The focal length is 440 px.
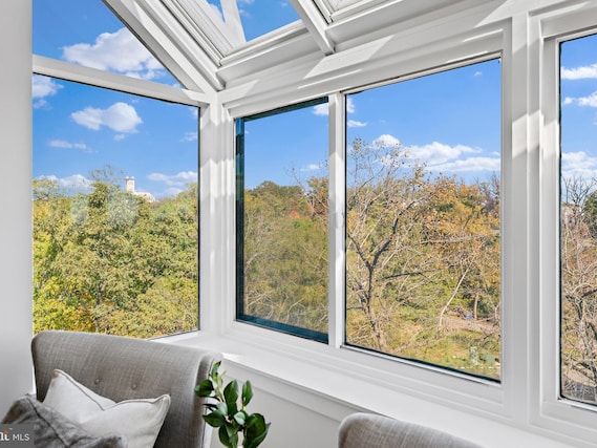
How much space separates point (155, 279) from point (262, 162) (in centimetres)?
75

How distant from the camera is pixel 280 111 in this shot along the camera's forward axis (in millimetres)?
2011

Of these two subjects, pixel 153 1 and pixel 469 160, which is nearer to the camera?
pixel 469 160

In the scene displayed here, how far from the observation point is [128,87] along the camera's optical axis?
76.7 inches

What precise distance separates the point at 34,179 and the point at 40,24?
2.03 feet

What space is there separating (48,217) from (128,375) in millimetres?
777

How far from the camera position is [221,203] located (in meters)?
2.25

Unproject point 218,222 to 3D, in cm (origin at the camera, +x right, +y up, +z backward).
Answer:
(-41, 1, -226)

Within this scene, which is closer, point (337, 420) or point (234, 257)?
point (337, 420)

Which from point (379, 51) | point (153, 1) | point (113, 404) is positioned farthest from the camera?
point (153, 1)

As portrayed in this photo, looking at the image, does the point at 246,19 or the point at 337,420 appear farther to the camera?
the point at 246,19

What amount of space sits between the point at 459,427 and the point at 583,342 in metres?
0.41

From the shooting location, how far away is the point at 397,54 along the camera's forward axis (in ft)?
4.94

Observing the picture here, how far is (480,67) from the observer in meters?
1.38

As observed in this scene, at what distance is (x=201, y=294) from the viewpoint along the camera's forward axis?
2250 mm

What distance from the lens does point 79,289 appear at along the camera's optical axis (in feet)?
6.05

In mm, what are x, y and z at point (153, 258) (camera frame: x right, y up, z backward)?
(-682, -163, -2070)

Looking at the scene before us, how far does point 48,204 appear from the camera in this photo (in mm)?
1765

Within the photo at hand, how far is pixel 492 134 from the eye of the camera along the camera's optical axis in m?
1.36

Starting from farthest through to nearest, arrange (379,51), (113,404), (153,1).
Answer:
1. (153,1)
2. (379,51)
3. (113,404)

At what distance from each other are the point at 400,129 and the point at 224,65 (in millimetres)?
1025

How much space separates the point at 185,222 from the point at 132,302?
46cm

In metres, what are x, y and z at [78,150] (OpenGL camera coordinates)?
(-0.93, 0.31, -1.86)
